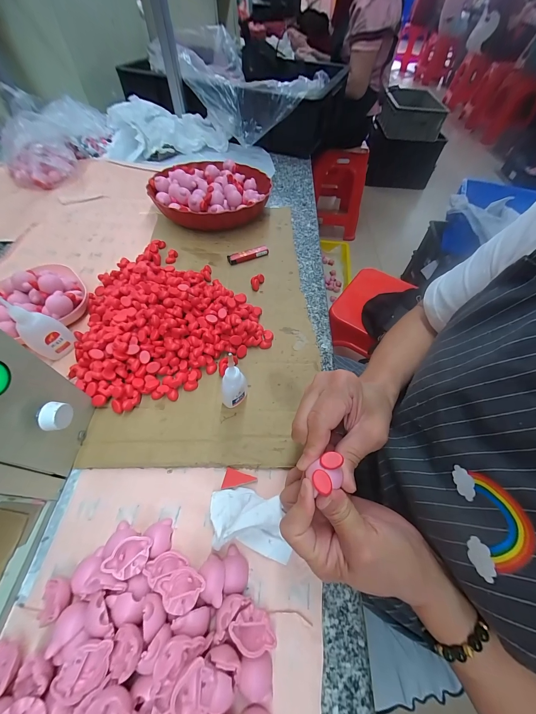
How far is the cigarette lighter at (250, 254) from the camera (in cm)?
46.6
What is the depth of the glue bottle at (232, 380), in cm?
29.1
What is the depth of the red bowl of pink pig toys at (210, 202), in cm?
53.1
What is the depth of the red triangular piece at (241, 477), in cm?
27.6
